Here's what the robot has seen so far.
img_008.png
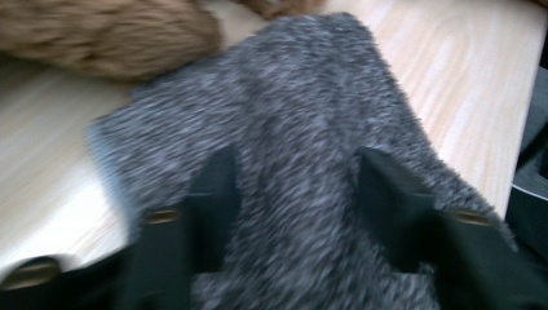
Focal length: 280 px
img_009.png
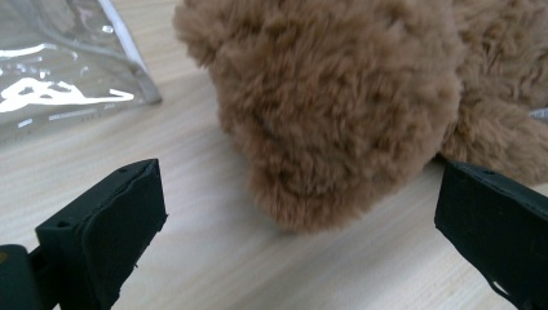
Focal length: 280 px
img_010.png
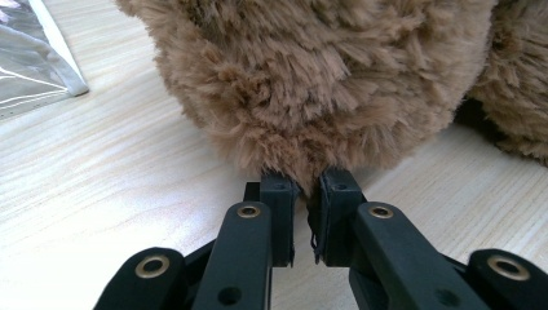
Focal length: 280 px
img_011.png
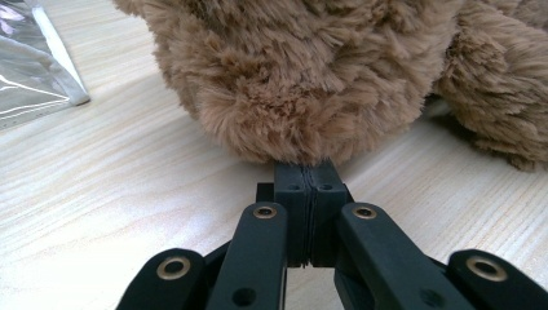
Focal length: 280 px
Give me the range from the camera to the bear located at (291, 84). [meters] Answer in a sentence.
The camera sees the bear located at (291, 84) at a depth of 0.105 m.
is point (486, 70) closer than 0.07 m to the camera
No.
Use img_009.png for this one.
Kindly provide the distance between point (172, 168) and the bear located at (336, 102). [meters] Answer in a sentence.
As the crow flies, point (172, 168) to the bear located at (336, 102) is 0.127 m.
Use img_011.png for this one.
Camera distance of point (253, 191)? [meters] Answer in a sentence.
The depth at point (253, 191) is 0.142 m.
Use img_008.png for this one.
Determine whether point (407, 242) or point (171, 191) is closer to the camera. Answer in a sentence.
Of the two, point (407, 242) and point (171, 191), the one nearest the camera is point (407, 242).
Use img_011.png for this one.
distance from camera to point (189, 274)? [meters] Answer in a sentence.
The distance from the camera to point (189, 274) is 0.055 m.
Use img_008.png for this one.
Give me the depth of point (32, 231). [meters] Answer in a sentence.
The image puts point (32, 231) at a depth of 0.106 m.
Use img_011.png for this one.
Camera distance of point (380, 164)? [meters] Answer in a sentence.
The depth at point (380, 164) is 0.153 m.
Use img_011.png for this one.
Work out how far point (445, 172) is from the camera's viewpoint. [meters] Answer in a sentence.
The distance from the camera to point (445, 172) is 0.149 m.
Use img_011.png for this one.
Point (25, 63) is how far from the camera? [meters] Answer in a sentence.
Point (25, 63) is at a depth of 0.166 m.
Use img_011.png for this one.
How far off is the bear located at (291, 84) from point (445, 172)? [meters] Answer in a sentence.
Taking depth into account, point (445, 172) and the bear located at (291, 84) are 0.102 m apart.
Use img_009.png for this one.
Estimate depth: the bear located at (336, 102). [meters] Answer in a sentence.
Judging by eye, the bear located at (336, 102) is 0.107 m from the camera.
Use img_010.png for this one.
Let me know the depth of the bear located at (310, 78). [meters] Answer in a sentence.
The bear located at (310, 78) is at a depth of 0.076 m.
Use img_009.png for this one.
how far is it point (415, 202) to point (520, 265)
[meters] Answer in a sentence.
Point (520, 265) lies at a distance from point (415, 202) of about 0.139 m.
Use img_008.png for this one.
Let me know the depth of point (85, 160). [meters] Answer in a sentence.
Relative to the camera, point (85, 160) sits at a depth of 0.118 m.
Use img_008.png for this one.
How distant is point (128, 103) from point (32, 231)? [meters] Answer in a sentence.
The distance separating point (32, 231) and point (128, 103) is roughly 0.061 m.
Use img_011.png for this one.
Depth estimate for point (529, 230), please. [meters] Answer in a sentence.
Point (529, 230) has a depth from the camera of 0.126 m.
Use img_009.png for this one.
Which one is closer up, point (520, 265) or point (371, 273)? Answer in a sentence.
Between point (520, 265) and point (371, 273), the one closer to the camera is point (520, 265).
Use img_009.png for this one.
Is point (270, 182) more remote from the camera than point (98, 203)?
Yes.
